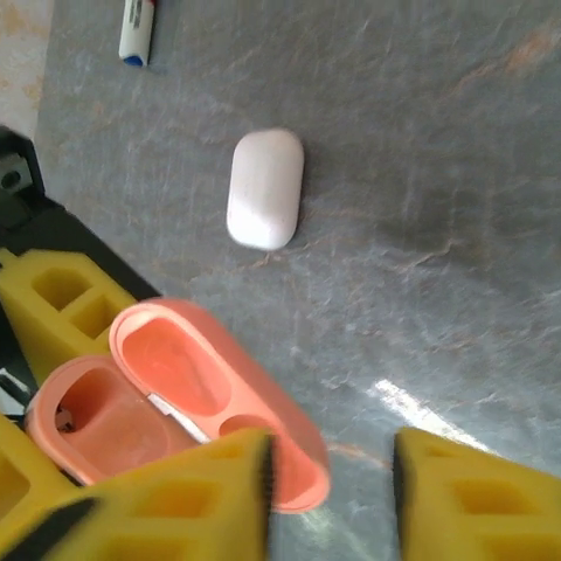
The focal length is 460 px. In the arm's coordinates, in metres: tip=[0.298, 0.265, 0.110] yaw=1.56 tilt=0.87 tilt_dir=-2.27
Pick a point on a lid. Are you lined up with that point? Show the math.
Lid: pixel (224, 403)
Going straight down, the gripper lands at: (510, 387)
Error right in the picture ≈ -0.021 m
Error up in the picture ≈ 0.008 m (as if seen from straight overhead; perspective puts the point's pixel below the landing spot)
Picture right, in the arm's axes = (cos(yaw), sin(yaw)) = (cos(1.56), sin(1.56)) = (0.011, 1.000)
Picture up, in the arm's axes = (-sin(yaw), cos(yaw)) = (-1.000, 0.011)
Move = error right × picture right + error up × picture up = -0.021 × (0.011, 1.000) + 0.008 × (-1.000, 0.011) = (-0.008, -0.021) m
Target = tip + move = (0.298, 0.265) + (-0.008, -0.021) = (0.290, 0.244) m
Length of the move = √((-0.008)² + (-0.021)²) = 0.022 m
Lined up (within 0.02 m)? 0.022 ≥ 0.02, so no
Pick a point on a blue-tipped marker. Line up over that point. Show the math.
Blue-tipped marker: pixel (138, 30)
Going straight down, the gripper lands at: (510, 387)
Error right in the picture ≈ -0.254 m
Error up in the picture ≈ 0.227 m
Picture right, in the arm's axes = (cos(yaw), sin(yaw)) = (cos(1.56), sin(1.56)) = (0.011, 1.000)
Picture up, in the arm's axes = (-sin(yaw), cos(yaw)) = (-1.000, 0.011)
Move = error right × picture right + error up × picture up = -0.254 × (0.011, 1.000) + 0.227 × (-1.000, 0.011) = (-0.230, -0.252) m
Target = tip + move = (0.298, 0.265) + (-0.230, -0.252) = (0.068, 0.013) m
Length of the move = √((-0.230)² + (-0.252)²) = 0.341 m
Lined up before moving (within 0.02 m)? 0.341 ≥ 0.02, so no
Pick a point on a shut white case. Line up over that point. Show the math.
Shut white case: pixel (264, 186)
Going straight down, the gripper lands at: (510, 387)
Error right in the picture ≈ -0.107 m
Error up in the picture ≈ 0.086 m
Picture right, in the arm's axes = (cos(yaw), sin(yaw)) = (cos(1.56), sin(1.56)) = (0.011, 1.000)
Picture up, in the arm's axes = (-sin(yaw), cos(yaw)) = (-1.000, 0.011)
Move = error right × picture right + error up × picture up = -0.107 × (0.011, 1.000) + 0.086 × (-1.000, 0.011) = (-0.087, -0.106) m
Target = tip + move = (0.298, 0.265) + (-0.087, -0.106) = (0.211, 0.159) m
Length of the move = √((-0.087)² + (-0.106)²) = 0.137 m
Lined up before moving (within 0.02 m)? 0.137 ≥ 0.02, so no
